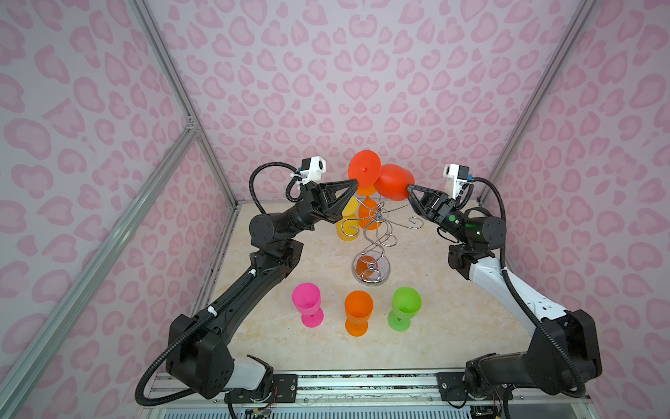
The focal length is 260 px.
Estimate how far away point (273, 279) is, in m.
0.533
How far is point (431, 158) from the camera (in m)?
1.098
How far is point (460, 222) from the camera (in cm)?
59.9
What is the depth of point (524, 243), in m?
0.999
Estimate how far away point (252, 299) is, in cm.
57.5
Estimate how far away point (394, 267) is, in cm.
100.8
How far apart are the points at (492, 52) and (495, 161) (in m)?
0.444
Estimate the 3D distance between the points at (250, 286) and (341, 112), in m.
0.716
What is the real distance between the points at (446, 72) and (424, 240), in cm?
61.0
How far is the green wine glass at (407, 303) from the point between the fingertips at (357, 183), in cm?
46.7
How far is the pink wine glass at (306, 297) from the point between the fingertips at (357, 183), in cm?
43.2
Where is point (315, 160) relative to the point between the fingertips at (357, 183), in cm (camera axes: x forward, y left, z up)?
4.1, 8.7, 5.5
